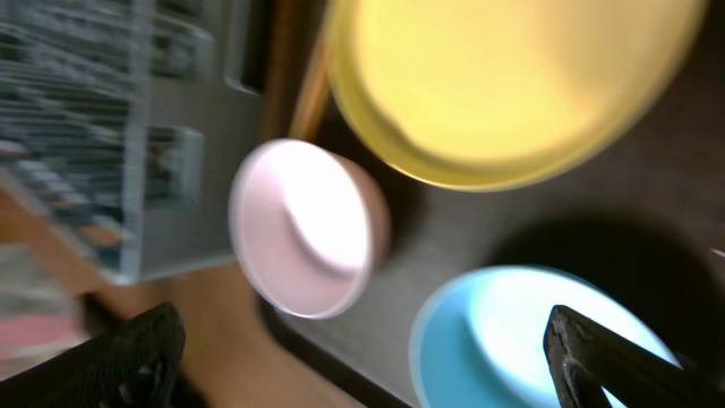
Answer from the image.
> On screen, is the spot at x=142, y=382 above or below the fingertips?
The spot at x=142, y=382 appears below the fingertips in the 2D image.
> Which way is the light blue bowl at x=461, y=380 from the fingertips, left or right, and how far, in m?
From here, 0.061 m to the right.
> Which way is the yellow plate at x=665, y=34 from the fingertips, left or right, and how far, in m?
From here, 0.130 m to the right.
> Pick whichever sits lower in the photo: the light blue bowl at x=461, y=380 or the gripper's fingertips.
The light blue bowl at x=461, y=380 is lower in the photo.
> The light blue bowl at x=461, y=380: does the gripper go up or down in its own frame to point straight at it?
It's down.
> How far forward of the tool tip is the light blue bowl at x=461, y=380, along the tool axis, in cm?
I'd say 8.5 cm.
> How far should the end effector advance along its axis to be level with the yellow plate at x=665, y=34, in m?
That'd be 0.101 m.
